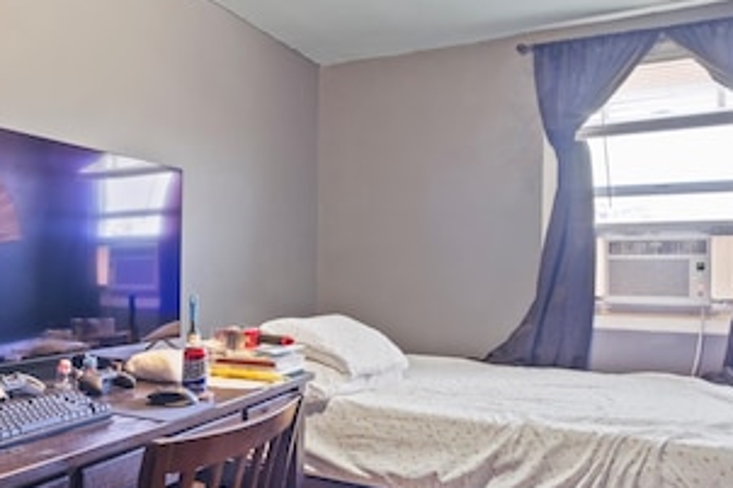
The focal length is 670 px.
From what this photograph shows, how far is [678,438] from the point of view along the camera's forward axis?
2396 mm

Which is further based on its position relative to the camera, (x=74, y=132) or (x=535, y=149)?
(x=535, y=149)

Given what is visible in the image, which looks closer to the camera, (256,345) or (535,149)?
(256,345)

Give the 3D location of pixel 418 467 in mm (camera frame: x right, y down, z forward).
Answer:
(157, 801, 2504)

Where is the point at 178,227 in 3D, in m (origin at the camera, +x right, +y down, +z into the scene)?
(-0.68, -0.06, 2.32)

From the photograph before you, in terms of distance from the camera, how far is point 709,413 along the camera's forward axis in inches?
108

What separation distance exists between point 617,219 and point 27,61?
3.05 meters

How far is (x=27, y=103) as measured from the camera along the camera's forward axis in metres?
2.00

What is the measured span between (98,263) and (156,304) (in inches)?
13.2

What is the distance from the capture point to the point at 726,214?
3.79 m

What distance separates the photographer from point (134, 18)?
254 cm

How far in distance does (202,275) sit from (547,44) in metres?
2.25

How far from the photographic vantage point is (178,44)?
2825 millimetres

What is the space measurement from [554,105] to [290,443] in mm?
3008

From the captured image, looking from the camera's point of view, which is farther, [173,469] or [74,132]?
[74,132]

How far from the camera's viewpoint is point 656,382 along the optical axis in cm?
338

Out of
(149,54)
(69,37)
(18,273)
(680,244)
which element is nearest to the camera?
(18,273)

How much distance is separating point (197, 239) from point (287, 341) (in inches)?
30.2

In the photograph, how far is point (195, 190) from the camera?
2.92 m

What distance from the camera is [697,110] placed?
386 centimetres

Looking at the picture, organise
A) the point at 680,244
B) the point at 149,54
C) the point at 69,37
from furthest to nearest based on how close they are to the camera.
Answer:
1. the point at 680,244
2. the point at 149,54
3. the point at 69,37

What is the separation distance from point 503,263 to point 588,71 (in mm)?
1068

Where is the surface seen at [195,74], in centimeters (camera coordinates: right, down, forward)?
(-78, -77, 294)
